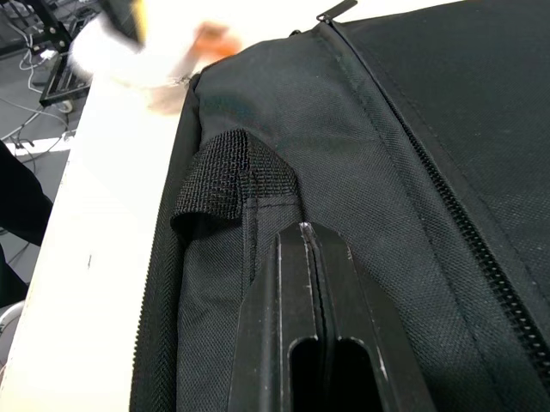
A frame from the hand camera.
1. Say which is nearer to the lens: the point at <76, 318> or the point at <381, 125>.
the point at <381, 125>
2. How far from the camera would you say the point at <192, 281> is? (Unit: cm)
about 11.0 cm
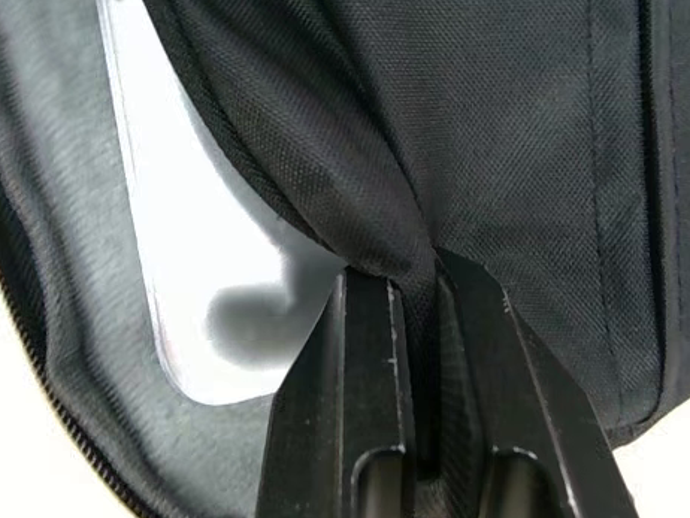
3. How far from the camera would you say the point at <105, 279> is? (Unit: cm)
about 10.1 cm
